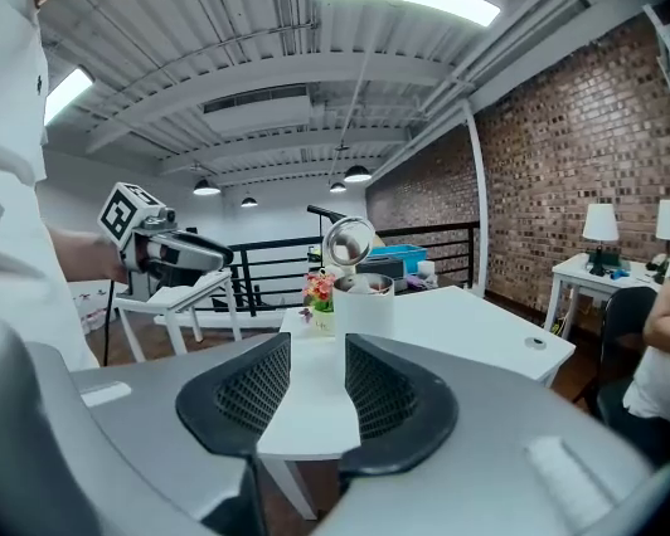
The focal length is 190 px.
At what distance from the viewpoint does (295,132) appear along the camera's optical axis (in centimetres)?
318.9

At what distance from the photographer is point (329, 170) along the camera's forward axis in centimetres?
474.4

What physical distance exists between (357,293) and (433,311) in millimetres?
488

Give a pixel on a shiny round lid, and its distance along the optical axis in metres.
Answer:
[350, 242], 0.445 metres

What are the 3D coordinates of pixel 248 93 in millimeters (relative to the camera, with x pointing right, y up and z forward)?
(-1064, 2208, 1664)

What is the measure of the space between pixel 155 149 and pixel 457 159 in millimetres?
5639

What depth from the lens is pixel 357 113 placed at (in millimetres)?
2537

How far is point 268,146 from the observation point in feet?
10.462

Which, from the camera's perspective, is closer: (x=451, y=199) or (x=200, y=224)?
(x=451, y=199)

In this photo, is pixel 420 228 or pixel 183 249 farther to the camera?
pixel 420 228

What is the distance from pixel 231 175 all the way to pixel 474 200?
5.570 metres

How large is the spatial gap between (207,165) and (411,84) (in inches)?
190.08

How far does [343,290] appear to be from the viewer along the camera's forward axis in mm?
447

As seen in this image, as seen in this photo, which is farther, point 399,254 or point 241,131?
point 241,131

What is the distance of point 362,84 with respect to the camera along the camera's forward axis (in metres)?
1.932

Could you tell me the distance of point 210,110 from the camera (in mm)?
1649

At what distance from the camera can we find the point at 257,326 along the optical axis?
218.9 centimetres

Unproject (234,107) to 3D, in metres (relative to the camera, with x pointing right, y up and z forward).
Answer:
(-1.245, 2.023, 1.696)
